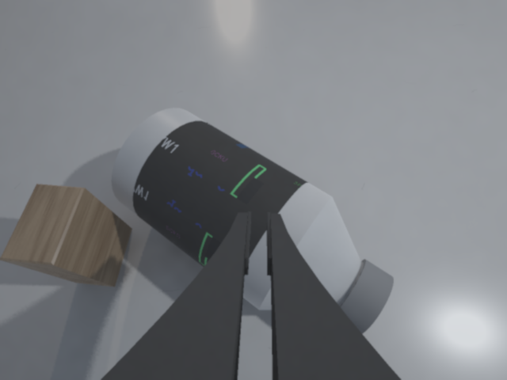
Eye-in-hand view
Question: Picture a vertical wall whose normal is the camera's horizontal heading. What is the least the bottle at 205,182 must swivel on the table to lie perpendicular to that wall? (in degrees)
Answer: 52

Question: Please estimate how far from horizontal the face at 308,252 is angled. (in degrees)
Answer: 37

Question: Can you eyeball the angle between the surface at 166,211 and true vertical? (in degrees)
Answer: 40

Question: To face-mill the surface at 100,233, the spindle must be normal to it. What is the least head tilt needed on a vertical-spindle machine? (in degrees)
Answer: 90

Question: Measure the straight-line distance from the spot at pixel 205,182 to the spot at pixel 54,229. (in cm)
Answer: 6.5

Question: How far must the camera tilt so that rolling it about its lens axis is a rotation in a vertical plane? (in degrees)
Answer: 63

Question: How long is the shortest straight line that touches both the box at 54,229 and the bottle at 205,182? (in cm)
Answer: 0.6

